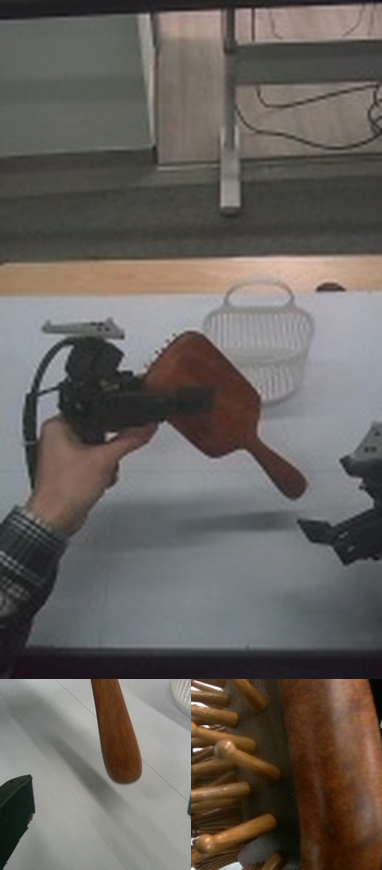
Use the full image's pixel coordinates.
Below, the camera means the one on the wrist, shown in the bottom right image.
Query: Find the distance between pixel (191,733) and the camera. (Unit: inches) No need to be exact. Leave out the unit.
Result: 3
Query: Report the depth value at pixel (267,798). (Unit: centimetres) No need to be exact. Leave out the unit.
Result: 8
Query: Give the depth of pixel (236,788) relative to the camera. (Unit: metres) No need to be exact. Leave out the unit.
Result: 0.09
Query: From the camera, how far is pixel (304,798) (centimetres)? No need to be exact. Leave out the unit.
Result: 6
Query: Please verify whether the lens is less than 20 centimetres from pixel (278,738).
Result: Yes
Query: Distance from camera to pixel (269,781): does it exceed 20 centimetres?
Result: No
